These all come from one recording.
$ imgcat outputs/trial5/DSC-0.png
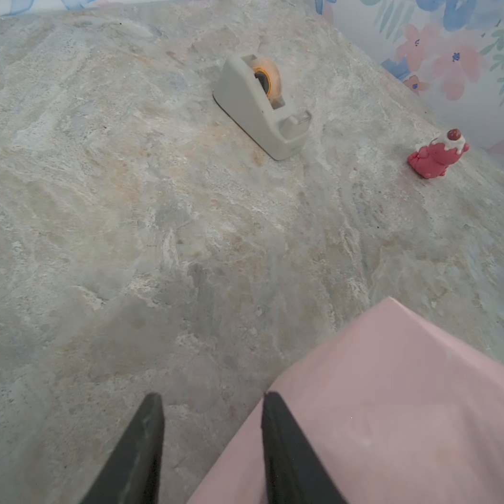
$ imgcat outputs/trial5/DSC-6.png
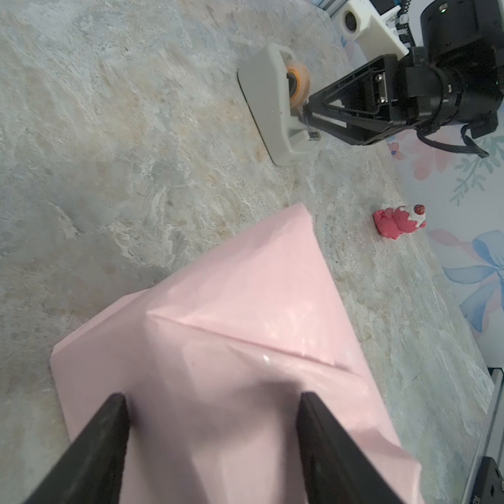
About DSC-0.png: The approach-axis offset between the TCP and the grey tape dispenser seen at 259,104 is 30 cm.
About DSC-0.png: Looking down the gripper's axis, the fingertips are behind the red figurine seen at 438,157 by 32 cm.
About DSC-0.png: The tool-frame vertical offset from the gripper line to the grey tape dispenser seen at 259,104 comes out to 4 cm up.
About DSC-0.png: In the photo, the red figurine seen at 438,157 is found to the right of the gripper.
